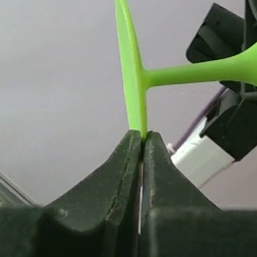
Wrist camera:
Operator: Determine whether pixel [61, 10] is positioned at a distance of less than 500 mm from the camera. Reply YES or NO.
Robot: NO
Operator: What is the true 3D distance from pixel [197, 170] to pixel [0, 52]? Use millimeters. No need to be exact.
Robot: ~559 mm
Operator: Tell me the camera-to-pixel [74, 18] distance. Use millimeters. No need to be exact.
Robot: ~824 mm
